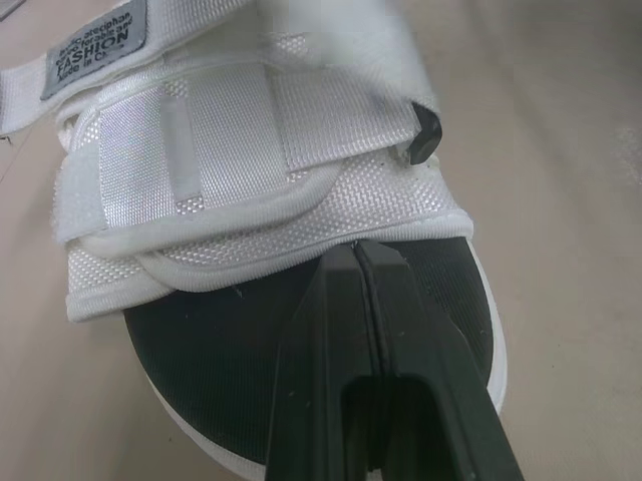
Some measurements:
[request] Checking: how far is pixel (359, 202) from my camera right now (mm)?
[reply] Pixel (359, 202) has a depth from the camera of 99mm.
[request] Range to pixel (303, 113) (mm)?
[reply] The range from the camera to pixel (303, 113) is 103mm.
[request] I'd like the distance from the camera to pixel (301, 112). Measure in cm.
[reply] Pixel (301, 112) lies at roughly 10.3cm from the camera.
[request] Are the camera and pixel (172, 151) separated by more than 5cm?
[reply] Yes.
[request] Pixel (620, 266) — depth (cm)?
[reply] The camera sees pixel (620, 266) at a depth of 12.6cm.
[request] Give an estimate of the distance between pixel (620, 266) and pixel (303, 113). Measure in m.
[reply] The real-world distance between pixel (620, 266) and pixel (303, 113) is approximately 0.113m.
